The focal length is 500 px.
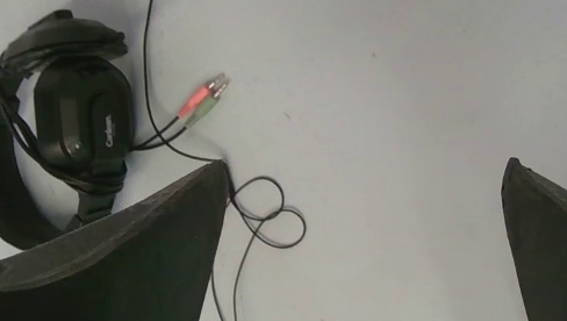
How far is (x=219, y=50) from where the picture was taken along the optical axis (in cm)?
38.6

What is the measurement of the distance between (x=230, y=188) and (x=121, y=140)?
9.0cm

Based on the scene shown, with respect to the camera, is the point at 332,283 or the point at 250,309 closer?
the point at 332,283

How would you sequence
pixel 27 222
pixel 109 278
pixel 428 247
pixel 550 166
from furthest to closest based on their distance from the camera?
pixel 27 222
pixel 428 247
pixel 550 166
pixel 109 278

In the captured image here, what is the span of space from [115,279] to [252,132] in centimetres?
28.5

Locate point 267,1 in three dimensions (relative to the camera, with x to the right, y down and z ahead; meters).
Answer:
(-0.011, -0.115, 0.363)

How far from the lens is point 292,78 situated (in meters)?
0.356

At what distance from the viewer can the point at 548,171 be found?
27.3 cm

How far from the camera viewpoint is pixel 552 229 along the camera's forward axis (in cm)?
10.4

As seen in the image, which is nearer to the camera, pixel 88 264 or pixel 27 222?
pixel 88 264

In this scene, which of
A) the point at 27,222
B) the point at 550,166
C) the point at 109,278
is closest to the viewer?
the point at 109,278

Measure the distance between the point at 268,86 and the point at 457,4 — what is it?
144 millimetres

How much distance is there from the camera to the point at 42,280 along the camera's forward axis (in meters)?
0.077

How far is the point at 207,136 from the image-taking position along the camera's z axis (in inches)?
15.53

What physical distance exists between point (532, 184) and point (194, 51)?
1.058 ft

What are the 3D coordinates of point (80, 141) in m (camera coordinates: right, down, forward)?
(-0.140, -0.015, 0.379)

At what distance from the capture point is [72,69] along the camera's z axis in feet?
1.237

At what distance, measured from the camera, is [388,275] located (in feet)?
1.071

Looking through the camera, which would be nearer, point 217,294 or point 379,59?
point 379,59

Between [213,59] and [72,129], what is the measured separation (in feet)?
0.354

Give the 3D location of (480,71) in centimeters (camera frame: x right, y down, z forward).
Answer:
(12.0, -5.4, 28.9)

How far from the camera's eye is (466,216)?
29.9cm

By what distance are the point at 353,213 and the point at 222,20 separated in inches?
6.90
